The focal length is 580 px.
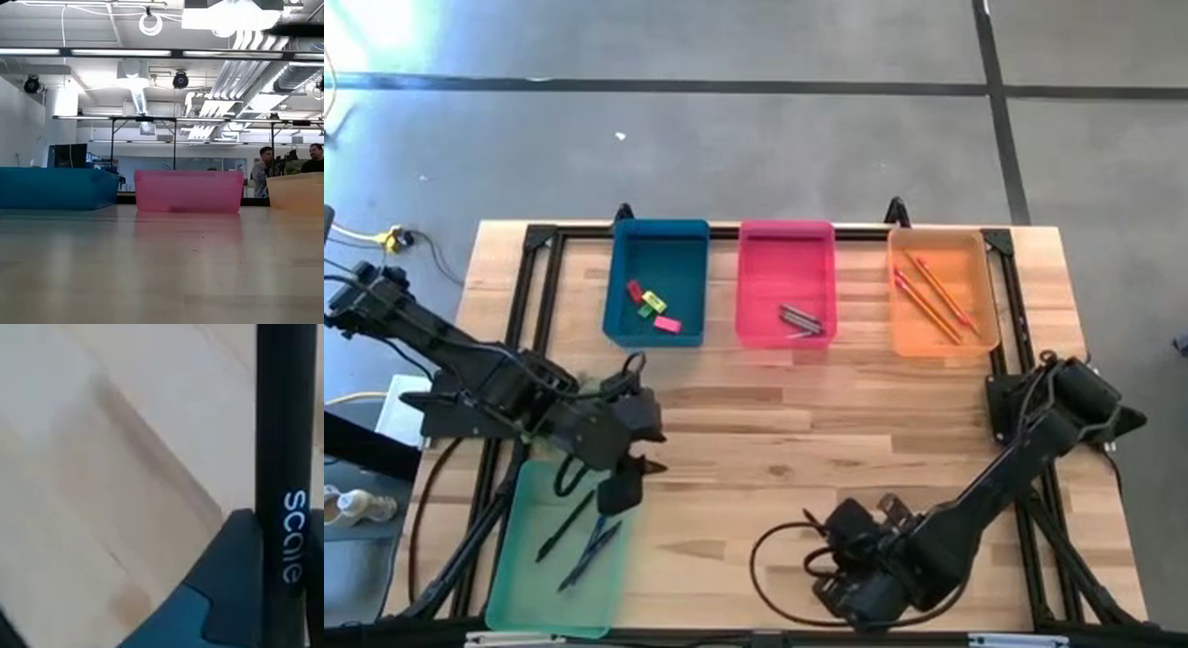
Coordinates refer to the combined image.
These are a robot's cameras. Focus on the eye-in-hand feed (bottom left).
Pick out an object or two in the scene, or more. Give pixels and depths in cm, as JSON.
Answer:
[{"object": "black pen", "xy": [287, 330], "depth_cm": 8.6}, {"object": "barrel", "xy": [287, 524], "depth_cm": 9.6}]

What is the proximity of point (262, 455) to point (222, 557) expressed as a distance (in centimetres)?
2.0

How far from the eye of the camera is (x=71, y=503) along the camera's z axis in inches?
9.05

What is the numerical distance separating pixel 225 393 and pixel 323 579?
0.456 feet

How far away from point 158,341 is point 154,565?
0.085 m

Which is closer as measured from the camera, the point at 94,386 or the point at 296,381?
the point at 296,381

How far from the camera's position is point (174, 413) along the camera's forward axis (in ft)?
0.712

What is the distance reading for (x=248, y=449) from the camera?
20.8 cm

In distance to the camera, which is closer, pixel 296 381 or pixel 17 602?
pixel 296 381

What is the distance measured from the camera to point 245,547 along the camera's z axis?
0.087m

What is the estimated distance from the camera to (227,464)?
8.29 inches

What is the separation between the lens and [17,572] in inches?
9.32

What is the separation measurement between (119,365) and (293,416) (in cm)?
14.3

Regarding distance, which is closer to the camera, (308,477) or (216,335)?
(308,477)

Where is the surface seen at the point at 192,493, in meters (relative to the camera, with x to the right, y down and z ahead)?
(0.012, 0.002, 0.215)

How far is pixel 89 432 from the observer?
0.228 m

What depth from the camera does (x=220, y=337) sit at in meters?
0.212

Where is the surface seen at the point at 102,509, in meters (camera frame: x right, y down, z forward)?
(-0.022, 0.008, 0.226)
